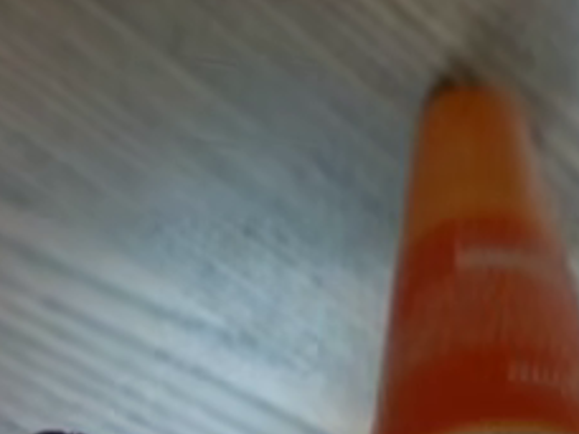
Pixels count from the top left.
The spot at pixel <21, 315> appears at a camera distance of 225mm.
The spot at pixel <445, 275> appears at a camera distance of 114mm.
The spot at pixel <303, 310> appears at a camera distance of 210mm.
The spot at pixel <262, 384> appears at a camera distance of 221mm.
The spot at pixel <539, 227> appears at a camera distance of 127mm.
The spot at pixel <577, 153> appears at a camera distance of 181mm.
